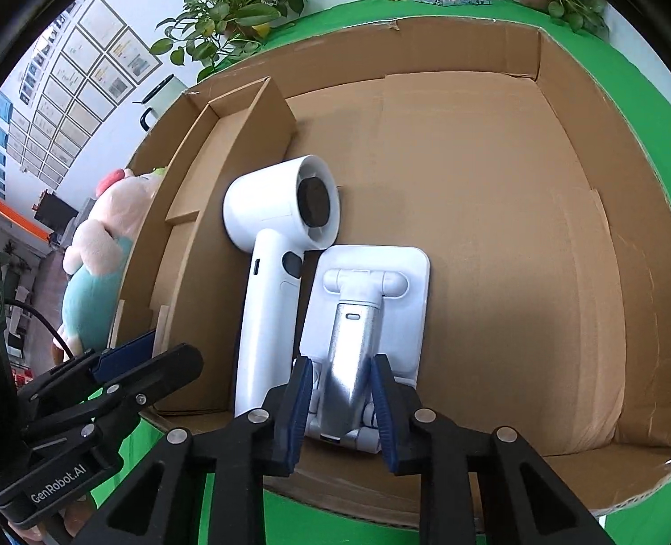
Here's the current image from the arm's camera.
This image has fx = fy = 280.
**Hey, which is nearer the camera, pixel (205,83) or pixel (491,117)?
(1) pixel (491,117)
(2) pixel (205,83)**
(1)

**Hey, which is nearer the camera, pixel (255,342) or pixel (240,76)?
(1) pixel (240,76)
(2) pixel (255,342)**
(2)

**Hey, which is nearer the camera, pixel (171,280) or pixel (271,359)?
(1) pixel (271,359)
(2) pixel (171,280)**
(1)

